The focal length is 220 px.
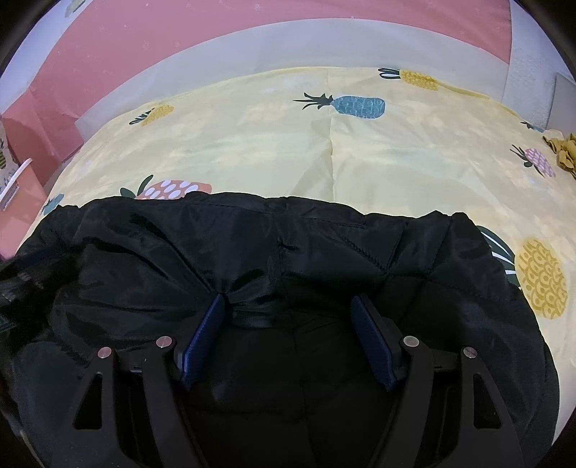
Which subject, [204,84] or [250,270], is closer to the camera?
[250,270]

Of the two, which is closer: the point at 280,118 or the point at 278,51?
the point at 280,118

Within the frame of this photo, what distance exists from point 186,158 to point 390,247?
1.018 feet

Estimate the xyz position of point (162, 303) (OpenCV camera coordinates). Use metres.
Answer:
(-0.076, 0.037, 0.119)

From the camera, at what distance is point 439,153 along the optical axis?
23.9 cm

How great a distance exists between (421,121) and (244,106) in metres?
0.338

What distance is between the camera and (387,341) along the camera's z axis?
0.073 meters

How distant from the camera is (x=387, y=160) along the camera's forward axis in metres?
0.237

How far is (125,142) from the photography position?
423 millimetres

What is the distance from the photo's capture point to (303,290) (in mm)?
117

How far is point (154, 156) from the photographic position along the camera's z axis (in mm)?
331

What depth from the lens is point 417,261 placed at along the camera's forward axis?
0.111m

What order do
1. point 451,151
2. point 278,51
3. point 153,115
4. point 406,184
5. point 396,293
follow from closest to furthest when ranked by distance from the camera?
point 396,293 < point 406,184 < point 451,151 < point 278,51 < point 153,115

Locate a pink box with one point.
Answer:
(18, 176)

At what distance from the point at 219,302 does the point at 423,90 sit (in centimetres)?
59.5

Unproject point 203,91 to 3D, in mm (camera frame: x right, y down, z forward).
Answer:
(-234, -427, 493)

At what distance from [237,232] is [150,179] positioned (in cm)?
26.1

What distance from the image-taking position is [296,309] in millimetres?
118
